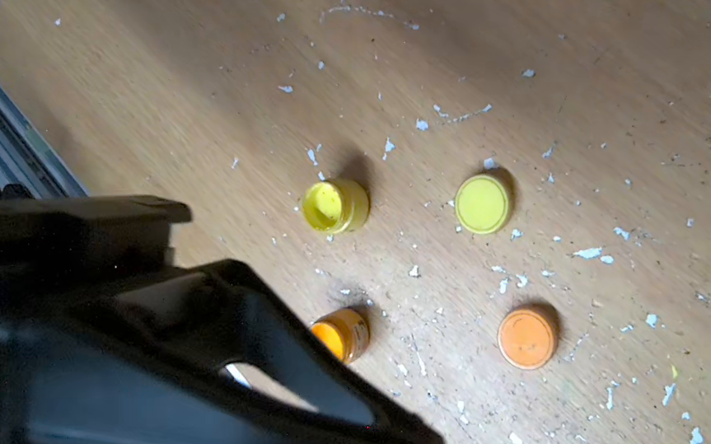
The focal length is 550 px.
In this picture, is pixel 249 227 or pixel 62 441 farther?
pixel 249 227

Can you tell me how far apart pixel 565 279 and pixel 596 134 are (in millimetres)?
76

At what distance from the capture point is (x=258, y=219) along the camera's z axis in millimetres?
406

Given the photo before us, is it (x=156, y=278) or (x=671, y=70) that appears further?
(x=671, y=70)

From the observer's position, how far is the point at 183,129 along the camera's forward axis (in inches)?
17.13

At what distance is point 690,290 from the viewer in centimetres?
27.5

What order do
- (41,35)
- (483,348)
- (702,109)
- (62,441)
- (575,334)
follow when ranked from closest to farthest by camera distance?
(62,441) < (702,109) < (575,334) < (483,348) < (41,35)

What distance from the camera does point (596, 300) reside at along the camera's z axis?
29.8 cm

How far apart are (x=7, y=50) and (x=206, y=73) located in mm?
242

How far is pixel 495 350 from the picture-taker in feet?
1.07

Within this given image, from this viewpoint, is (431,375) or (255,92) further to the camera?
(255,92)

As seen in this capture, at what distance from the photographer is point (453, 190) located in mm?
333

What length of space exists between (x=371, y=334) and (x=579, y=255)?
0.14 metres

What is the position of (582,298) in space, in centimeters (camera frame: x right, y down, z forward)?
(12.7, 4.0, 30.1)

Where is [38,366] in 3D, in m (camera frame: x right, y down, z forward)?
(-0.058, 0.025, 0.105)

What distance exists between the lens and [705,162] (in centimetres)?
26.9

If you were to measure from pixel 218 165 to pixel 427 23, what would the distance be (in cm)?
18.3

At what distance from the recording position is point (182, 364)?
0.11 metres

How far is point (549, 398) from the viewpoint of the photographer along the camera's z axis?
313mm

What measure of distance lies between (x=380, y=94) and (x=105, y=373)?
27.7 centimetres

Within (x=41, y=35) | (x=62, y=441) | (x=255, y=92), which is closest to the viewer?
(x=62, y=441)

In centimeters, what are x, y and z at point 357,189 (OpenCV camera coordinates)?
(0.3, -1.9, 35.6)

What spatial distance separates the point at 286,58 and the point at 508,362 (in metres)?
0.24
